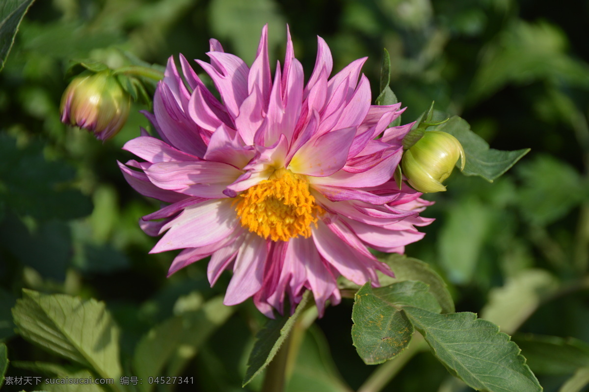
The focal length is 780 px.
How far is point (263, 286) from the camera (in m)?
0.259
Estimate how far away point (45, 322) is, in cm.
25.1
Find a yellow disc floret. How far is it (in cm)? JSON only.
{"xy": [279, 207], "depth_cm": 25.9}
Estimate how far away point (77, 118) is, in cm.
25.2
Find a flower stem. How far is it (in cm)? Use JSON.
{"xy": [141, 71], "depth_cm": 25.5}
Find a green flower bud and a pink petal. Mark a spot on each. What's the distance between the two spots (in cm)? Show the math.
Green flower bud: pixel (96, 105), depth ≈ 24.9 cm
Pink petal: pixel (199, 226), depth ≈ 25.0 cm
Offset across the image ≈ 5.1 cm
Depth offset = 25.0 − 24.9 = 0.1 cm
Distance = √(offset across the image² + depth offset²) = √(5.1² + 0.1²) = 5.1 cm
